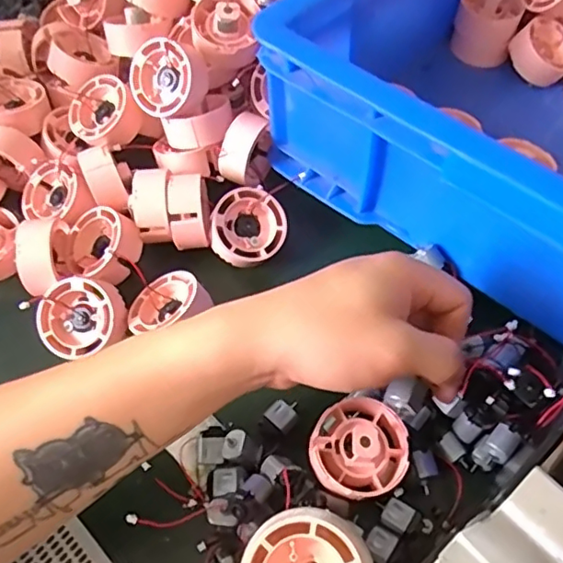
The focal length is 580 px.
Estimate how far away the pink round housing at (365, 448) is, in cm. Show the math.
Edges: (359, 395), (358, 500)
Actual size ≈ 6.1 cm
Size in pixels = √((359 - 358)² + (500 - 395)²) = 105 px
Depth = focal length × actual size / size in pixels = 580 × 6.1 / 105 = 33.7 cm
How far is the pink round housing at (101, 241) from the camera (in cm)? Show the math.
Edges: (106, 206), (106, 282)
Actual size ≈ 5.5 cm
Size in pixels = 282 - 206 = 76 px
Depth = focal length × actual size / size in pixels = 580 × 5.5 / 76 = 42.0 cm
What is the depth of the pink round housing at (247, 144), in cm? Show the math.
Edges: (244, 111), (244, 186)
Actual size ≈ 5.7 cm
Size in pixels = 186 - 111 = 75 px
Depth = focal length × actual size / size in pixels = 580 × 5.7 / 75 = 44.1 cm
